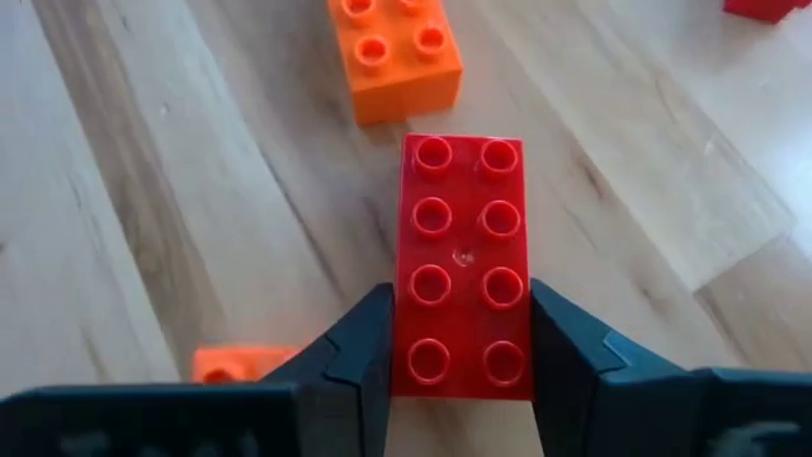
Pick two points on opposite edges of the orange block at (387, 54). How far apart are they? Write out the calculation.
True size ≈ 3.1 cm
Endpoints: (344, 65), (454, 39)
Size in pixels = √((454 - 344)² + (65 - 39)²) = 113 px
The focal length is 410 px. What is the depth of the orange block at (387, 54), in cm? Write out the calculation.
Depth = focal length × true size / size in pixels = 410 × 3.1 / 113 = 11.2 cm
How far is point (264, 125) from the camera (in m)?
0.127
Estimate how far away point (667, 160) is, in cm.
12.9
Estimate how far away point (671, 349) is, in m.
0.113
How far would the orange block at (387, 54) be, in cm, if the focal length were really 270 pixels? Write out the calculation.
Depth = focal length × true size / size in pixels = 270 × 3.1 / 113 = 7.4 cm
